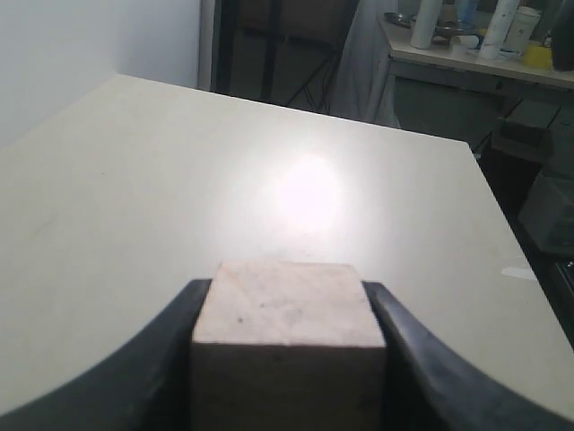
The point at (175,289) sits forty-three centimetres from the camera.
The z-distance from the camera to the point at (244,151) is sixty-nine centimetres.
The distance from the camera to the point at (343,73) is two hundred thirty centimetres.
